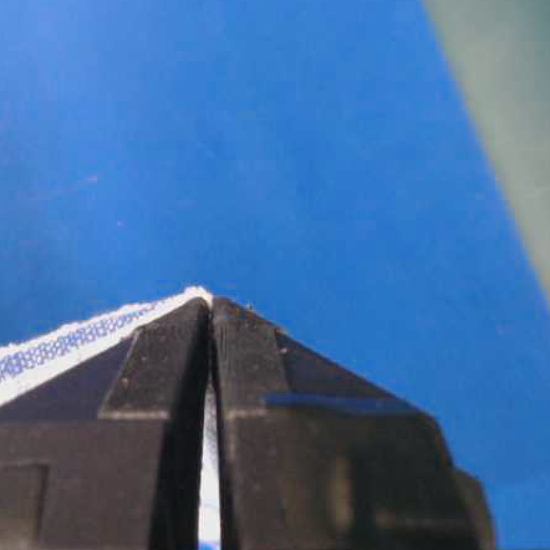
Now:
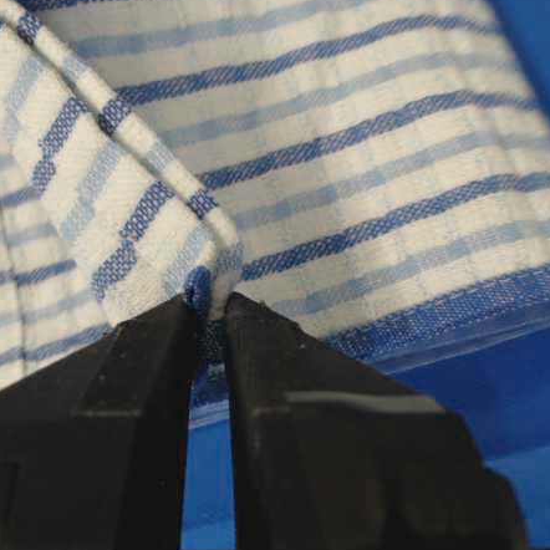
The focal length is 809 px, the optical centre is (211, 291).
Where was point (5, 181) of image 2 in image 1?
out of view
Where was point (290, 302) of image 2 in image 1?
out of view
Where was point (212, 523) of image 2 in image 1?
out of view
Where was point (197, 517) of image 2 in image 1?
out of view
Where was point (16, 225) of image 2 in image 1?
out of view
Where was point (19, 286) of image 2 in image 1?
out of view
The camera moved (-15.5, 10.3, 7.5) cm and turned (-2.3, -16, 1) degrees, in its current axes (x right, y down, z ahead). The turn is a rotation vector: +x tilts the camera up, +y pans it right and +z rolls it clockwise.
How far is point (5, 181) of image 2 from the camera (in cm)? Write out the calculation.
In image 1: out of view, so can't triangulate
Depth: about 25.4 cm
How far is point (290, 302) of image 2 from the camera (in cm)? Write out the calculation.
In image 1: out of view, so can't triangulate
Depth: about 21.8 cm
